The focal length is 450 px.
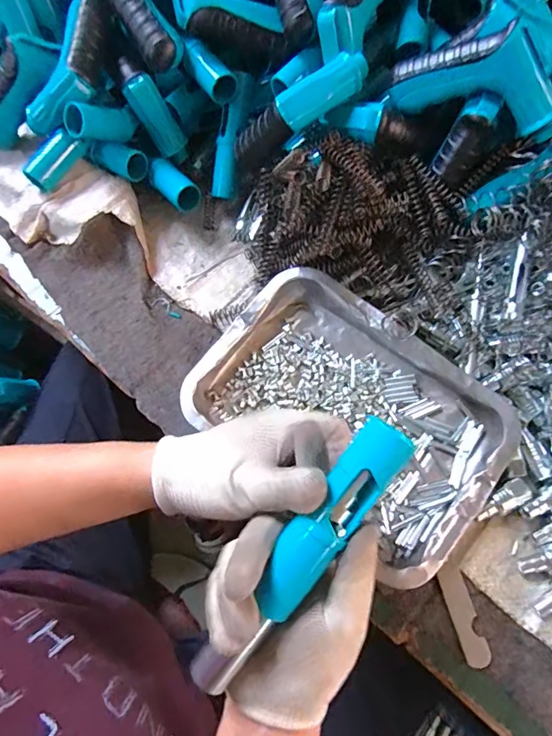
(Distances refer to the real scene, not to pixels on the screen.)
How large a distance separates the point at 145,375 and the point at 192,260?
0.136m

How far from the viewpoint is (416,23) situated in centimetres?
41.9

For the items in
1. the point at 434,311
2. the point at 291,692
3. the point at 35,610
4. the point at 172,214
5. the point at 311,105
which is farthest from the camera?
the point at 172,214

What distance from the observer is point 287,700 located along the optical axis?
24.4 cm

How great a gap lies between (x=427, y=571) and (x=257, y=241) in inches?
13.61

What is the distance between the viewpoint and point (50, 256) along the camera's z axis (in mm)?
476

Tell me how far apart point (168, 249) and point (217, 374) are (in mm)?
162

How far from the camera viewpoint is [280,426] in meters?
0.285

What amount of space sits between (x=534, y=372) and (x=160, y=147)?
1.394ft

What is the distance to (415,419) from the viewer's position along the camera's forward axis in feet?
1.347

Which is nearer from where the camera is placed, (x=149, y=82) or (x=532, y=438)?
(x=532, y=438)

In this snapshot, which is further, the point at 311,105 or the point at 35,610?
the point at 311,105

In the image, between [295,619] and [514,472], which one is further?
[514,472]

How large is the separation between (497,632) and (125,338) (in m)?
0.408

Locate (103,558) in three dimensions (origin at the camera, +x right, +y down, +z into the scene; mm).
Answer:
(-215, 239, 568)

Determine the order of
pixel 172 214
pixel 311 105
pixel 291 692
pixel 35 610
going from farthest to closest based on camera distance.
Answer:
pixel 172 214 > pixel 311 105 > pixel 35 610 > pixel 291 692

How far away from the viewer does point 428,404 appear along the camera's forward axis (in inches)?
16.20

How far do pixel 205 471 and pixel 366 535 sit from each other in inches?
3.88

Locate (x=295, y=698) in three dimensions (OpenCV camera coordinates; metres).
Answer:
(0.011, 0.176, 0.242)

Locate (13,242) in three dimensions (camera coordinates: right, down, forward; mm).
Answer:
(-280, -133, 483)

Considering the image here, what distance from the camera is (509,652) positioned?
347mm

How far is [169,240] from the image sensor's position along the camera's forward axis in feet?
1.620

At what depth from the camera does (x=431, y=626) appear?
35.6cm
